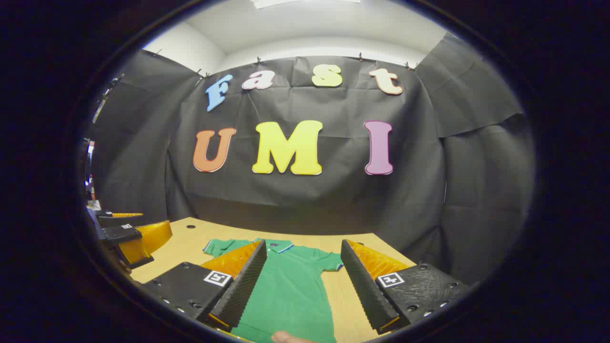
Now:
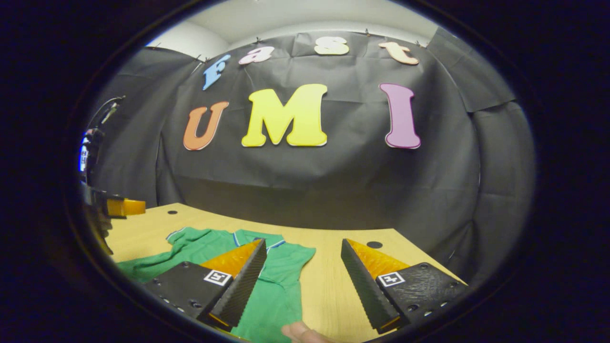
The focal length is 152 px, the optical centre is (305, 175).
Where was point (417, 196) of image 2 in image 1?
[390, 208]
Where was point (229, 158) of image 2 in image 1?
[241, 182]
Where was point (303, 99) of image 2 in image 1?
[303, 135]
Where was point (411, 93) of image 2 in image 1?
[389, 128]
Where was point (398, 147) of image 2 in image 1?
[374, 174]
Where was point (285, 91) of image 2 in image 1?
[287, 124]
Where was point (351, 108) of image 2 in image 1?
[341, 143]
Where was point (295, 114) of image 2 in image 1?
[297, 148]
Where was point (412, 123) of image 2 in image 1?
[387, 154]
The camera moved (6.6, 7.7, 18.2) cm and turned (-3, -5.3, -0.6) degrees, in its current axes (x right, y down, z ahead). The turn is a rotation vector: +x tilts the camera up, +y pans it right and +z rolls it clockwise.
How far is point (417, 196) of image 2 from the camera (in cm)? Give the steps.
Same point in image 1: (390, 208)
Lens distortion: too large to triangulate
Depth: about 47.6 cm
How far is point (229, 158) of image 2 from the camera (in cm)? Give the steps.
Same point in image 1: (241, 182)
Lens distortion: too large to triangulate
Depth: about 58.2 cm
